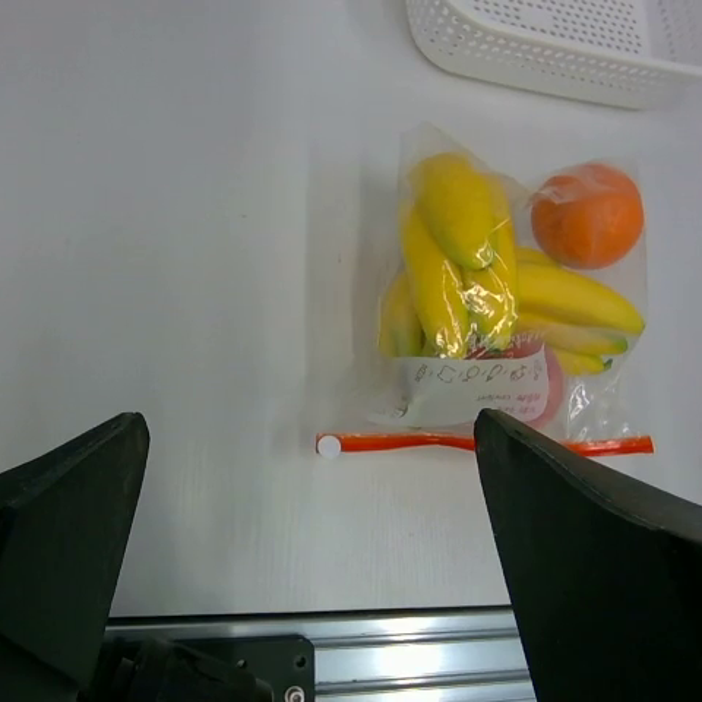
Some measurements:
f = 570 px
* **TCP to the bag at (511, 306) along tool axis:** 17.1 cm.
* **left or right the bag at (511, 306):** Right.
